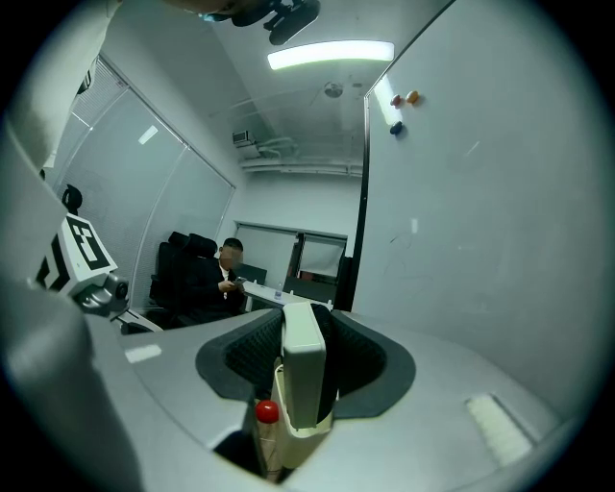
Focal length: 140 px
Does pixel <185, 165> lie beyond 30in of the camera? yes
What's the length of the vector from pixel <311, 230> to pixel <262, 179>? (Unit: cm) 152.3cm
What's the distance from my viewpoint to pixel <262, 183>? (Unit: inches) 106.0in
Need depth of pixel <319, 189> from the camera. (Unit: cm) 240.2cm
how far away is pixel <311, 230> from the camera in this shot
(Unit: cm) 227.7cm
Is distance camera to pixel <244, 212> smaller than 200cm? no
